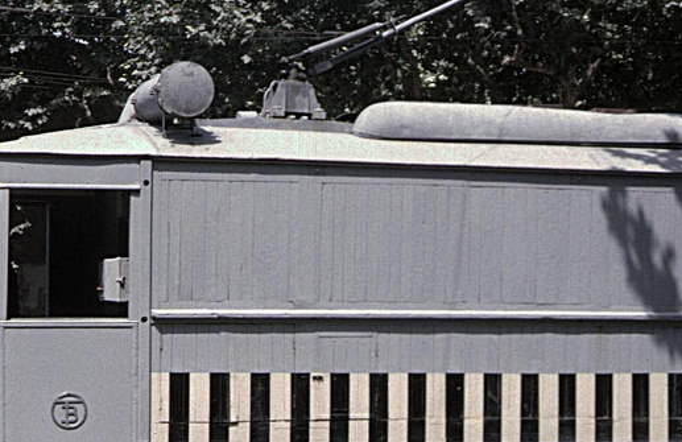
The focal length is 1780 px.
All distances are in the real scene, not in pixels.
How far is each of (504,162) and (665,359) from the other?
210cm

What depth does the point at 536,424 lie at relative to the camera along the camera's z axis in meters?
14.3

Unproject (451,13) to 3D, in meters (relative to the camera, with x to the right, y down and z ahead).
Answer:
(2.00, -3.73, 31.99)

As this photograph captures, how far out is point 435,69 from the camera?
109 feet

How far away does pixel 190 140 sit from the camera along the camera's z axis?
46.0 ft

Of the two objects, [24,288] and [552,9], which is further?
[552,9]

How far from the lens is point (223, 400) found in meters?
13.7

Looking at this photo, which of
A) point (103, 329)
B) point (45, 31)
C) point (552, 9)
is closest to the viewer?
point (103, 329)

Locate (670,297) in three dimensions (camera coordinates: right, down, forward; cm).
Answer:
(272, 63, 1464)

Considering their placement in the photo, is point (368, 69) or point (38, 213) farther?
point (368, 69)

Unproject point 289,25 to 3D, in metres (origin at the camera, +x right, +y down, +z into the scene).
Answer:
(-0.94, -3.57, 32.54)

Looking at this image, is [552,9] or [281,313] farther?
[552,9]

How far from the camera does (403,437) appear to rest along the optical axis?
1395 cm

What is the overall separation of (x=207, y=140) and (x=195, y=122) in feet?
0.65

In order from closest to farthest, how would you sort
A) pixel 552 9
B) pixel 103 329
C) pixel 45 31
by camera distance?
1. pixel 103 329
2. pixel 552 9
3. pixel 45 31

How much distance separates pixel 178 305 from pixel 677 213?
4226 mm

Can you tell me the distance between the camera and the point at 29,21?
38600 millimetres

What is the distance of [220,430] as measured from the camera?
1363cm

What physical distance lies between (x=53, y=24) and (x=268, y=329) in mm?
25488

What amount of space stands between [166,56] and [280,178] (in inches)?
752

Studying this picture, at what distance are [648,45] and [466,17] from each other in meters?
3.30

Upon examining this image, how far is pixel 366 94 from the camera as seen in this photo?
109 ft

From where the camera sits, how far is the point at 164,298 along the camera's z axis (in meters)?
13.6
